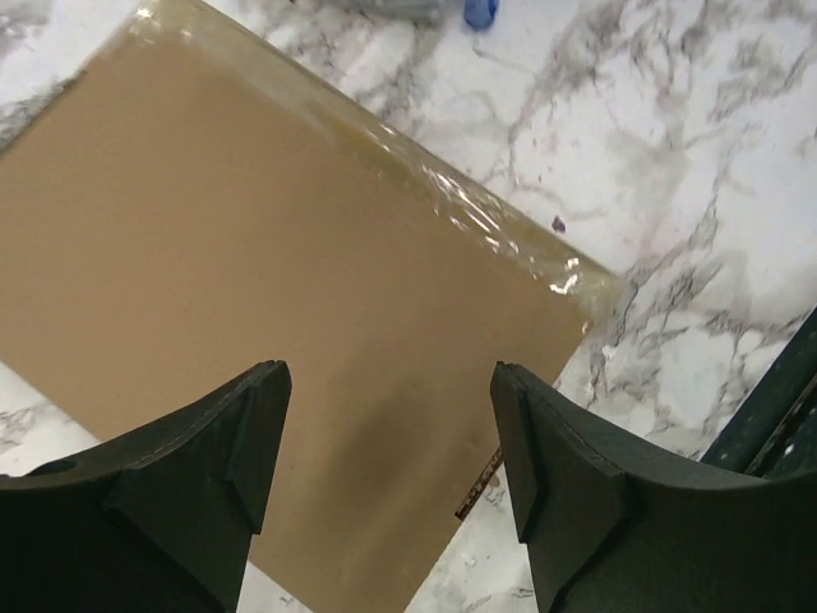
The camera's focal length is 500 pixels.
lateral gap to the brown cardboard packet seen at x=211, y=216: 8.2 centimeters to the left
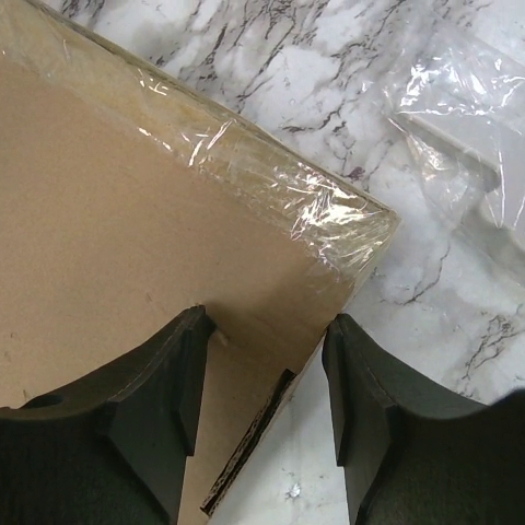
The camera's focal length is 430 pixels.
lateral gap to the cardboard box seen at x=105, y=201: 6.6 centimeters to the left
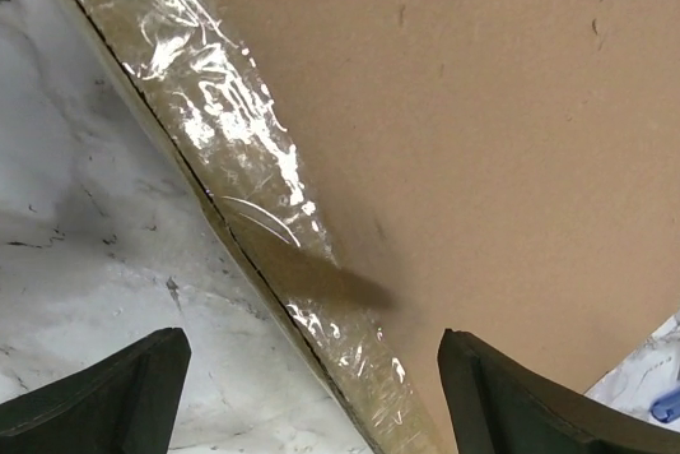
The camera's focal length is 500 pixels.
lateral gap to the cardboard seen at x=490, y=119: 5.2 centimeters to the right
